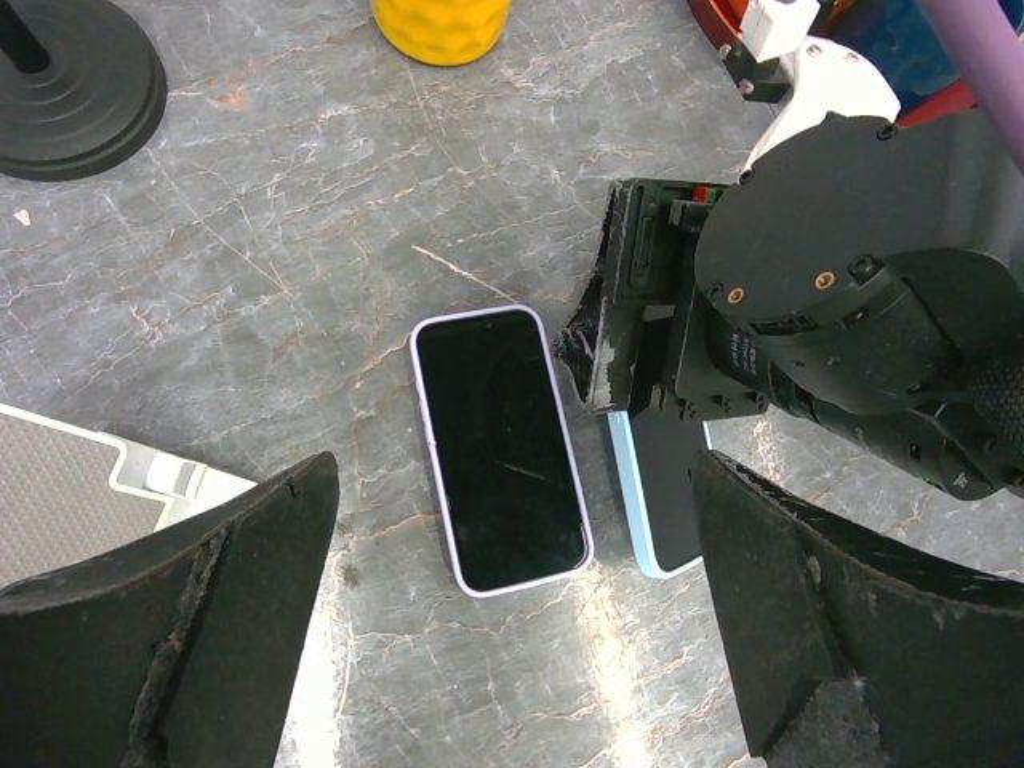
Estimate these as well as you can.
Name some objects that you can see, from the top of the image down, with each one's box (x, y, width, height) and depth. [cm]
black round base: [0, 0, 168, 181], 32.7 cm
black smartphone: [411, 306, 183, 291], 33.4 cm
black smartphone: [608, 317, 102, 262], 32.5 cm

